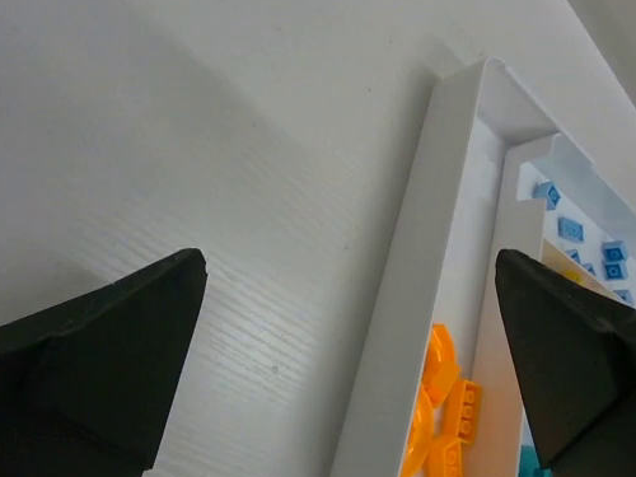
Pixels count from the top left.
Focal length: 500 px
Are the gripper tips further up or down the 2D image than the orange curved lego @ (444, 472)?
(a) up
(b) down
a
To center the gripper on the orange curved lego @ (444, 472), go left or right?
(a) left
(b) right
b
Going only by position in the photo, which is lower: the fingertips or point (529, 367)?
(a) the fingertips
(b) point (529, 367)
b
